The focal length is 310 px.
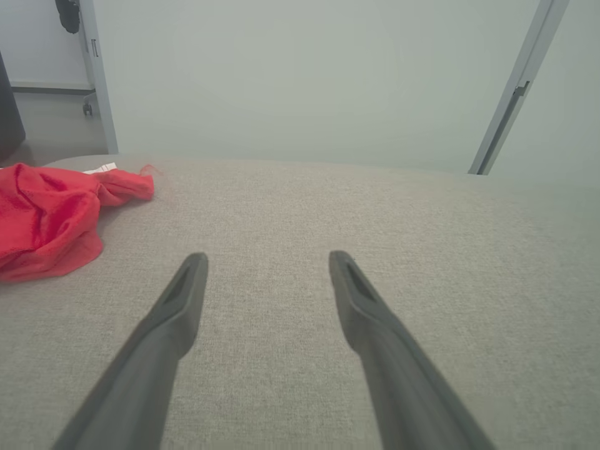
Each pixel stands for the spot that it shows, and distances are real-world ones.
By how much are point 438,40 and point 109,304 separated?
798 mm

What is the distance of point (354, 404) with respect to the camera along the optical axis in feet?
0.645

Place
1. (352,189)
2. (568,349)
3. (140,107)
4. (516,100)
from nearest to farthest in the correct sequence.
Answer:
(568,349)
(352,189)
(140,107)
(516,100)

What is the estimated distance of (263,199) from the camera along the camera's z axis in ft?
1.216

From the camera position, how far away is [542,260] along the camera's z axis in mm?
332

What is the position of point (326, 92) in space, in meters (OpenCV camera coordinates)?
(0.061, -0.307, 0.720)

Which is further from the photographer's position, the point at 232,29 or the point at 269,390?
the point at 232,29

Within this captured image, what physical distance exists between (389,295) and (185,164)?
1.105 feet

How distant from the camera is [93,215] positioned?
0.786 feet

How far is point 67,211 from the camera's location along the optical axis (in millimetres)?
228

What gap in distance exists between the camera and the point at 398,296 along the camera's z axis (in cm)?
26.4

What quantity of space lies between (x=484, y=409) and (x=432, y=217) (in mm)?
213

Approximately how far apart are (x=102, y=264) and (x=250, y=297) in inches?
5.17

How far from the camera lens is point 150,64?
0.633 metres

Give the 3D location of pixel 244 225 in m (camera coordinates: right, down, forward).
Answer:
(-0.057, 0.001, 0.316)

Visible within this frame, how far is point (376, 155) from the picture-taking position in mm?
830

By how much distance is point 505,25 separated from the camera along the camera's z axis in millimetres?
690

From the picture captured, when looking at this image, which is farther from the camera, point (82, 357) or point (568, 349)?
point (568, 349)

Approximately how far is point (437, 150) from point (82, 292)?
85.3 cm

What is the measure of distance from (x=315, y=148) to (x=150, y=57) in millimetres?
432

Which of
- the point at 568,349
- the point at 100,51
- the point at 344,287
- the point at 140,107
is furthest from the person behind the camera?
the point at 140,107

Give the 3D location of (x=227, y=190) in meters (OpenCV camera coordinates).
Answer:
(-0.090, -0.043, 0.381)

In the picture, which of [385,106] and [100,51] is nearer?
[100,51]
